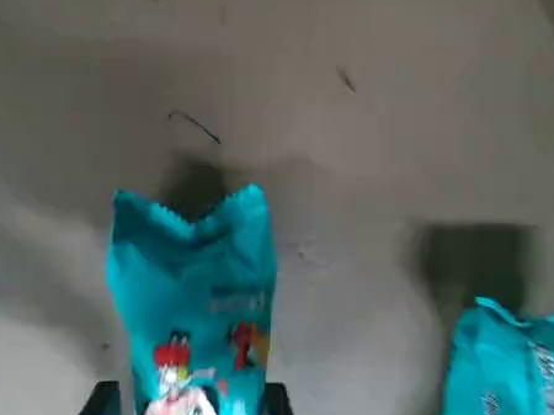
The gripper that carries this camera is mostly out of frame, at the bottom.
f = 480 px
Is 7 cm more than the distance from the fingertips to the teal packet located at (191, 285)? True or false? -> true
